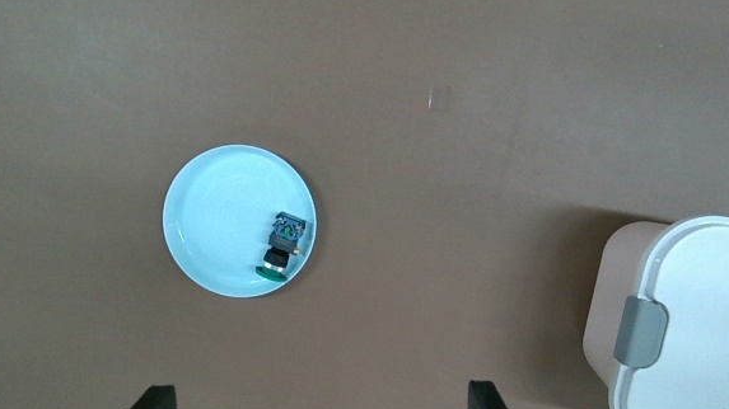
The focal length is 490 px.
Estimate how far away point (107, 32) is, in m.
0.587
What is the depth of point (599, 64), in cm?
57.5
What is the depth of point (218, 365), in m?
0.629
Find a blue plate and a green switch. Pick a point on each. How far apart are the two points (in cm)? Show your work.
Blue plate: pixel (206, 211), depth ≈ 60.3 cm
Green switch: pixel (281, 247), depth ≈ 58.0 cm
Offset across the image ≈ 10.4 cm
Depth offset = 60.3 − 58.0 = 2.3 cm
Straight-line distance = √(offset across the image² + depth offset²) = √(10.4² + 2.3²) = 10.7 cm
